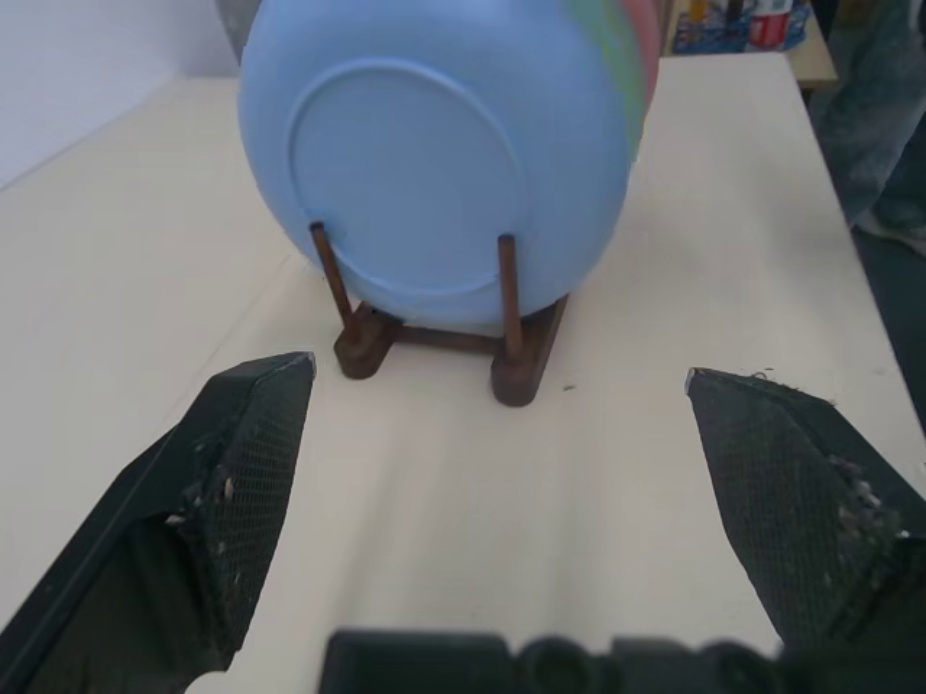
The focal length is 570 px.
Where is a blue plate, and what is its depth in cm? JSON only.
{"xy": [431, 129], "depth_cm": 20.8}
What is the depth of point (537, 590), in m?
0.22
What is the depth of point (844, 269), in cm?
32.5
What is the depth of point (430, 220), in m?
0.24
